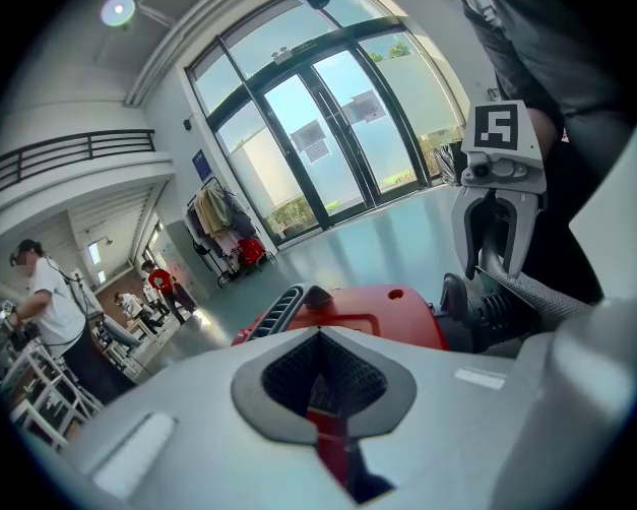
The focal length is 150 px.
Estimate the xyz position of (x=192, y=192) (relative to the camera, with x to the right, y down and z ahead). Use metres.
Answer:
(-2.247, -1.108, 2.175)

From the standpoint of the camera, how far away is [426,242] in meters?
0.963

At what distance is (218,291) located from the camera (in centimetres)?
236.1

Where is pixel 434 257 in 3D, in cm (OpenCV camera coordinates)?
(70.3, 1.7, 80.5)

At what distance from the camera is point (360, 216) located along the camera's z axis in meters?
2.120

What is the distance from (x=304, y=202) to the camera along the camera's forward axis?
229.3 centimetres

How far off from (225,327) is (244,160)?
2.420 metres

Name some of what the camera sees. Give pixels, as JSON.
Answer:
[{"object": "red vacuum cleaner", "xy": [371, 305]}]

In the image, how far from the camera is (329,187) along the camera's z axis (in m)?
2.113

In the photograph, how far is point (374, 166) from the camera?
1854 millimetres

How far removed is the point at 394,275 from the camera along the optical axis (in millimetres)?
867

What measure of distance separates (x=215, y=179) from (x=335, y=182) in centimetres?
174.0

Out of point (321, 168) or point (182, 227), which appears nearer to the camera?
point (321, 168)

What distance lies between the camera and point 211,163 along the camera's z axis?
74.58 inches

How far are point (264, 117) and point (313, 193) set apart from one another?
1.385 meters

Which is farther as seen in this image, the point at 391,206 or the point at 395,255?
the point at 391,206

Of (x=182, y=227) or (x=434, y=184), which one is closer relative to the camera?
(x=434, y=184)

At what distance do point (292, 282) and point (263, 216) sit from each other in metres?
1.620
